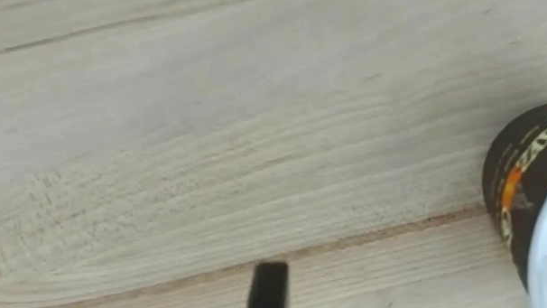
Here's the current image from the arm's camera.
Query: how far away is pixel 320,218 from the camera in this shot
1) 26.9cm
2) 49.8cm
3) 92.3cm
Result: 1) 26.9cm
Query: i need the depth for pixel 460,155
1) 26.1cm
2) 47.8cm
3) 14.2cm
4) 87.7cm
Result: 1) 26.1cm
Query: what depth is pixel 244,68 at
1) 13.8cm
2) 26.1cm
Result: 2) 26.1cm
Query: How far is pixel 28,144 from where the picture was taken?
1) 75.6cm
2) 38.2cm
3) 53.7cm
4) 27.1cm
Result: 4) 27.1cm
